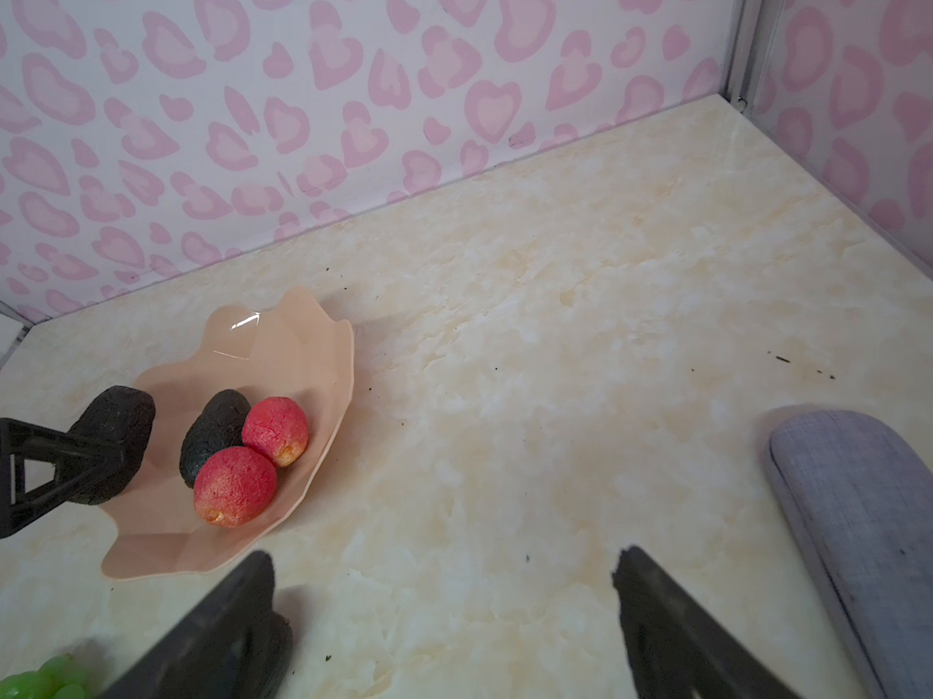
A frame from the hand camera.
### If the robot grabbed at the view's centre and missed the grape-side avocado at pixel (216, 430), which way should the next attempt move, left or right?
Left

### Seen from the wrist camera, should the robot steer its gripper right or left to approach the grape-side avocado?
Left

